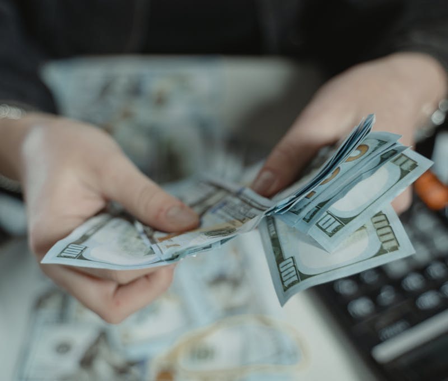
The hundred dollar bill @ x=168, y=247 lies at a distance from the spot at x=194, y=281 of about 109 mm.
The spot at x=194, y=281 lies at roughly 392 mm from the camera.
The depth of the hundred dollar bill @ x=168, y=247 is 287 mm.
The z-distance from the camera to the spot at x=66, y=161 is 337 mm.
Relative to the camera, the spot at x=343, y=167 sits at a depth of 294 mm.
